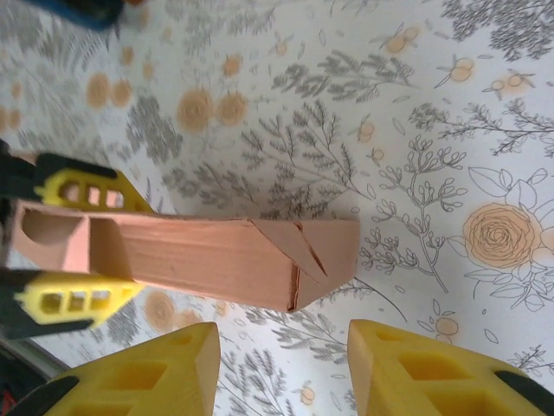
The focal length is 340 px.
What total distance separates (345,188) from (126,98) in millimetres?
257

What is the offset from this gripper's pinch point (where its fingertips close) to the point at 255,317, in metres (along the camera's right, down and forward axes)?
(-0.021, 0.055, 0.187)

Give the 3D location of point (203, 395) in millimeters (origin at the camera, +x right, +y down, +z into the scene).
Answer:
(-18, 43, 77)

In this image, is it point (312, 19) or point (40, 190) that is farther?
point (312, 19)

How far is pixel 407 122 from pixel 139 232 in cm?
18.3

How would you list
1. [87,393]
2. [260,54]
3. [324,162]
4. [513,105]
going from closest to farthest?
[87,393] < [513,105] < [324,162] < [260,54]

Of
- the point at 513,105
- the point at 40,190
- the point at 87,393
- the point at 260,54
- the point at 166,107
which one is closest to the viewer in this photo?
the point at 87,393

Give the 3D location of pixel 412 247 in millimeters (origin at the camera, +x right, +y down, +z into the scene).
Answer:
(89, 26, 225)

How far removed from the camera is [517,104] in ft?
0.653

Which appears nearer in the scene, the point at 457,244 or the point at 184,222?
the point at 184,222

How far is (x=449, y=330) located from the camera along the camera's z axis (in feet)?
0.702

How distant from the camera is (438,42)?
0.219m

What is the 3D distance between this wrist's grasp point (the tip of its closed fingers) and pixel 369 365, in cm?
2.7

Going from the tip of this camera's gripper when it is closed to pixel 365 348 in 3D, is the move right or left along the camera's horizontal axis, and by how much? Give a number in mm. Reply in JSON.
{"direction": "right", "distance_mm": 18}

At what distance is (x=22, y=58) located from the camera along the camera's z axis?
450 mm

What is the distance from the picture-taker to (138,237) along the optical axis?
0.185 metres

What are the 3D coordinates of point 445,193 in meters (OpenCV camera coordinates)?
(0.107, -0.009, 0.216)

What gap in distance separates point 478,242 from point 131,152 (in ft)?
1.057

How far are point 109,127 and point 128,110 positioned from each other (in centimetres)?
3.4

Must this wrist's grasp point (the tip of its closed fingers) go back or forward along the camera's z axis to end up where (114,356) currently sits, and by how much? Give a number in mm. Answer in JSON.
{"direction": "back", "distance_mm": 22}

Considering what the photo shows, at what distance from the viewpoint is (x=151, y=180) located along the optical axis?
337mm

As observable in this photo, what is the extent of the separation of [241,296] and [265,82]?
0.626ft

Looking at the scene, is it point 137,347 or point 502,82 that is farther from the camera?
point 502,82

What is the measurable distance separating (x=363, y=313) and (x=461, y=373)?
18.3cm

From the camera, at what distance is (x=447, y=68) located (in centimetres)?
21.7

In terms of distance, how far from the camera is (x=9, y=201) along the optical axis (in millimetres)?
186

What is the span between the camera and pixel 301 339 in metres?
0.261
